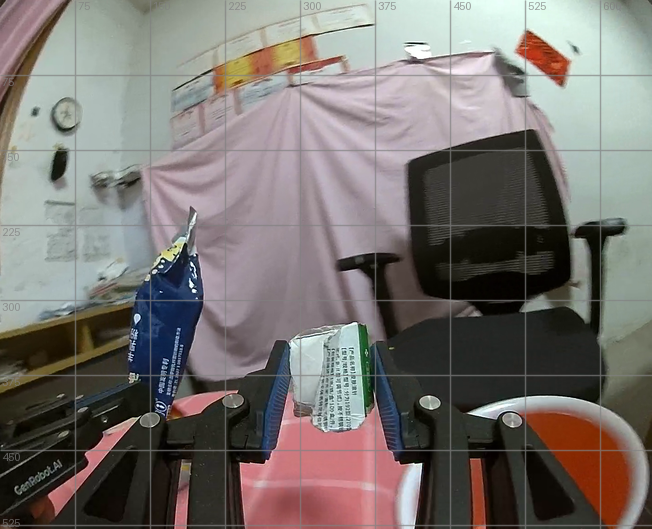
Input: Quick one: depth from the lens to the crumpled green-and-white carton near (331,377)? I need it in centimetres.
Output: The crumpled green-and-white carton near (331,377) sits 9.6 cm from the camera.
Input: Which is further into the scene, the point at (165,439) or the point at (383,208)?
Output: Of the point at (165,439) and the point at (383,208), the more distant from the viewpoint is the point at (383,208).
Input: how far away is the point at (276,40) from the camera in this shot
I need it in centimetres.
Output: Measured from the camera, the point at (276,40) is 110.6 cm away.
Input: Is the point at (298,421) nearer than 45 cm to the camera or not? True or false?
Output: true
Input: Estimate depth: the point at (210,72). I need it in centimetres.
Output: The point at (210,72) lies at roughly 117.1 cm from the camera.
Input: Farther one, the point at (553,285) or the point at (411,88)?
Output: Of the point at (553,285) and the point at (411,88), the more distant from the viewpoint is the point at (411,88).
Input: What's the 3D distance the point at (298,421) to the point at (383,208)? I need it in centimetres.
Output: The straight-line distance between the point at (298,421) and the point at (383,208) is 86.8 cm.
